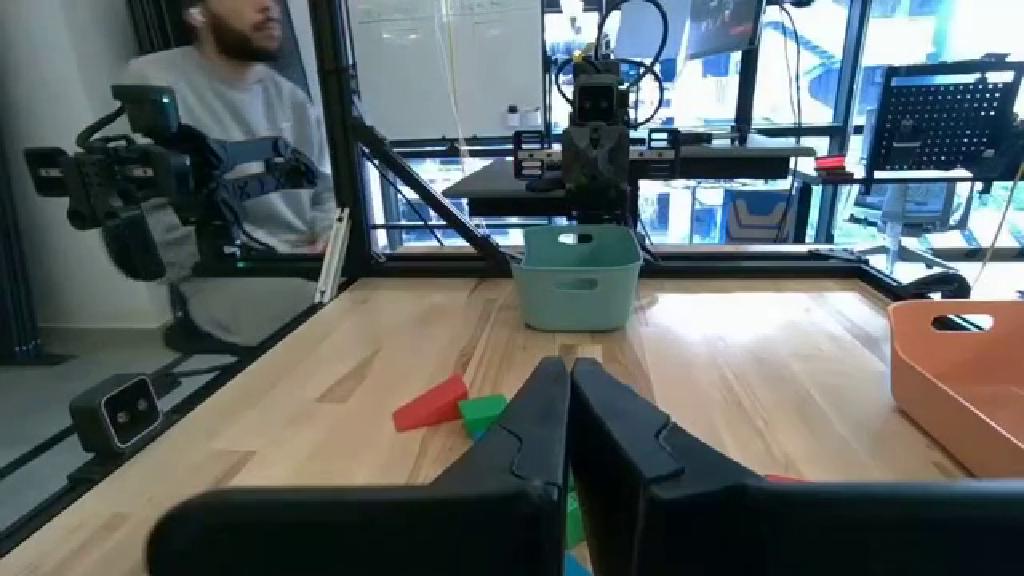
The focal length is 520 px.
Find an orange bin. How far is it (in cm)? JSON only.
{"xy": [957, 368], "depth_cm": 43.3}
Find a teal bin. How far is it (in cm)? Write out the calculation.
Location: (578, 272)
Opposite edges: (514, 277), (637, 277)
Apparent size = 637 - 514 = 123 px
Physical size: about 13.4 cm
Distance = focal length * physical size / apparent size = 520 * 13.4 / 123 = 56.7 cm
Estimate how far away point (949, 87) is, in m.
1.94
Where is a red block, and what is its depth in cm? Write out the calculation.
Location: (432, 410)
Opposite edges: (400, 431), (466, 390)
Apparent size = sqrt((466 - 400)^2 + (431 - 390)^2) = 78 px
Physical size: about 6.2 cm
Distance = focal length * physical size / apparent size = 520 * 6.2 / 78 = 41.3 cm
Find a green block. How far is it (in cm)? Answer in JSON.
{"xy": [482, 408], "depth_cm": 40.9}
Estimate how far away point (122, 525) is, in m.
0.33
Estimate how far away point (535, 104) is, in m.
3.18
